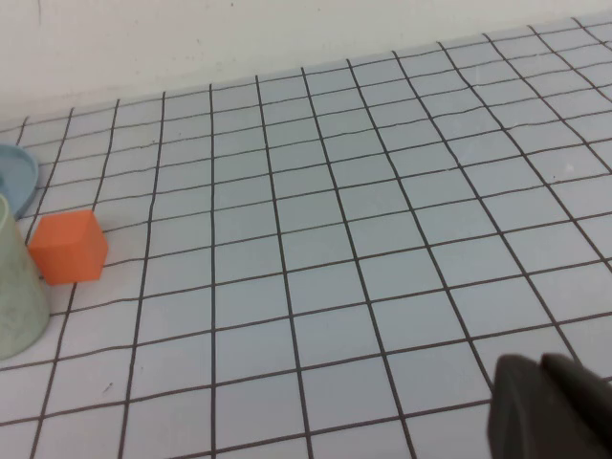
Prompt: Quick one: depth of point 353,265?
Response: Estimated at 380 mm.

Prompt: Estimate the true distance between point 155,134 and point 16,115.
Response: roughly 175 mm

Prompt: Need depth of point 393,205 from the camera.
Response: Looks like 423 mm.

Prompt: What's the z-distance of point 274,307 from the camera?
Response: Roughly 360 mm.

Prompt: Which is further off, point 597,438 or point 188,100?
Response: Point 188,100 is further away.

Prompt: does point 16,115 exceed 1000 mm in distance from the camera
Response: no

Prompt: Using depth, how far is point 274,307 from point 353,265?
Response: ~60 mm

